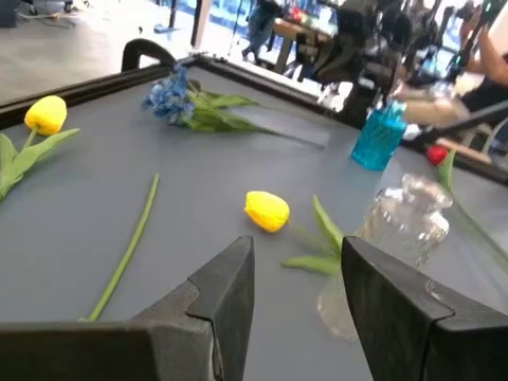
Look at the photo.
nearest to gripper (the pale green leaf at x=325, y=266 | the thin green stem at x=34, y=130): pale green leaf
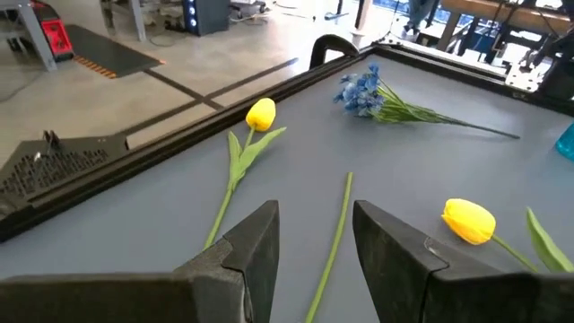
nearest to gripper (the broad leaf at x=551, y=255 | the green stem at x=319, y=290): green stem
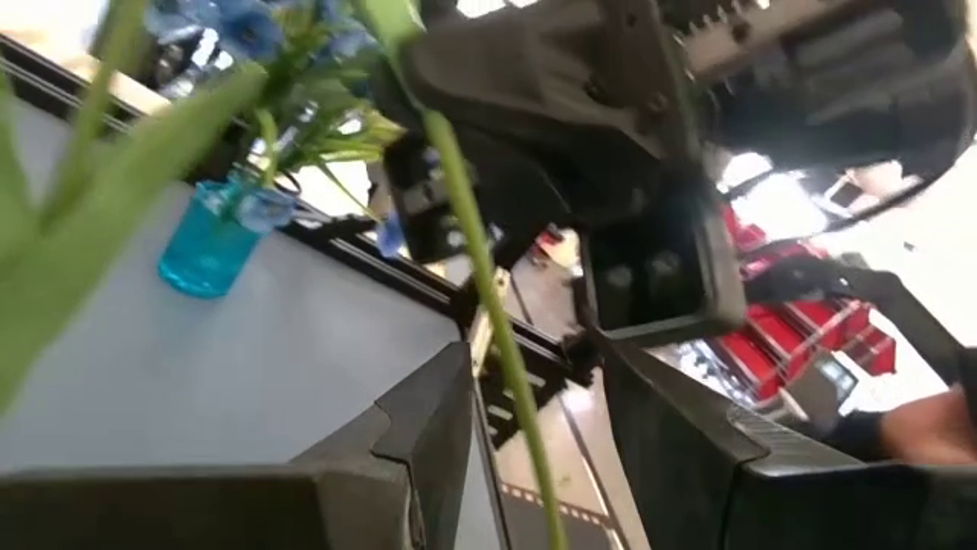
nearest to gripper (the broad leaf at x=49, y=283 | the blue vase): broad leaf
